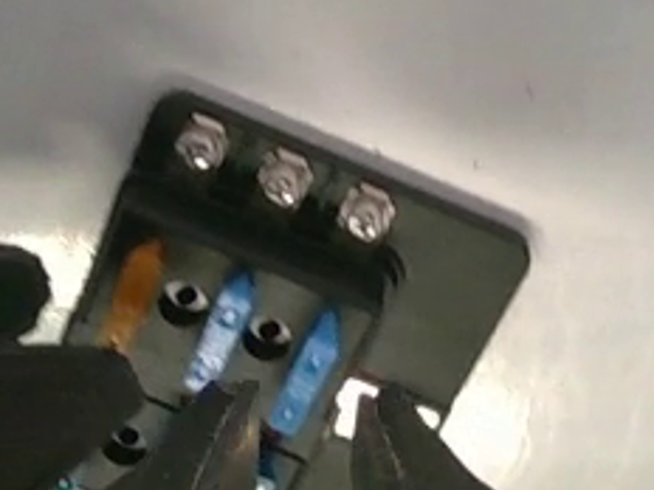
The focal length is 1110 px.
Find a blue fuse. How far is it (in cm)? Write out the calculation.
Pixel: (319, 353)
Opposite edges: (279, 437), (336, 315)
Span in the image = sqrt((336 - 279)^2 + (437 - 315)^2) = 135 px
Actual span ≈ 2.3 cm
Distance = focal length * actual span / span in the image = 1110 * 2.3 / 135 = 18.9 cm
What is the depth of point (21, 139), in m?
0.193
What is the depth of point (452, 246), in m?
0.190
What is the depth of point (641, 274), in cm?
19.6
